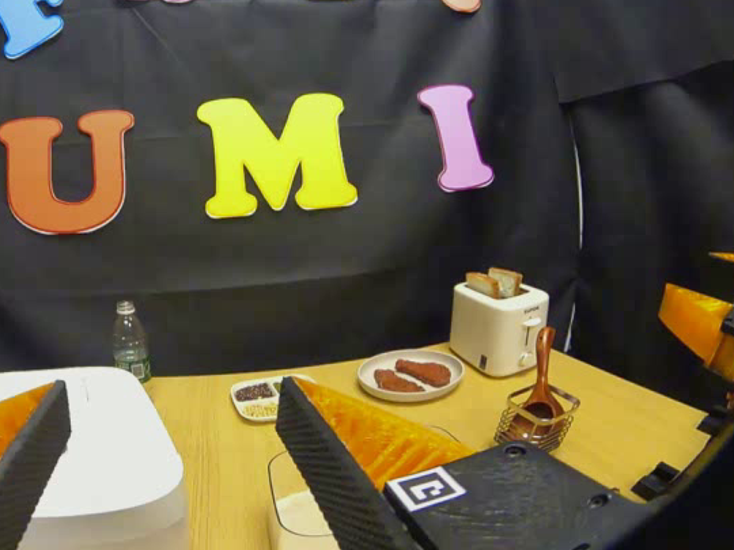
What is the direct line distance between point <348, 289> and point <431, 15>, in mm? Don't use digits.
eight hundred forty-eight millimetres
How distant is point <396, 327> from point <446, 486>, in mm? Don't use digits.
one thousand two millimetres
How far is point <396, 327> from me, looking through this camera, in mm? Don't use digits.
one thousand eighty-five millimetres
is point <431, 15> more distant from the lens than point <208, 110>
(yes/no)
yes
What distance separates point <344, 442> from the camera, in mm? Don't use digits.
one hundred twenty-one millimetres
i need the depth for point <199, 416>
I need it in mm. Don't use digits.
six hundred seventy millimetres
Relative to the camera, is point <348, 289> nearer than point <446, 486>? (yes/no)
no
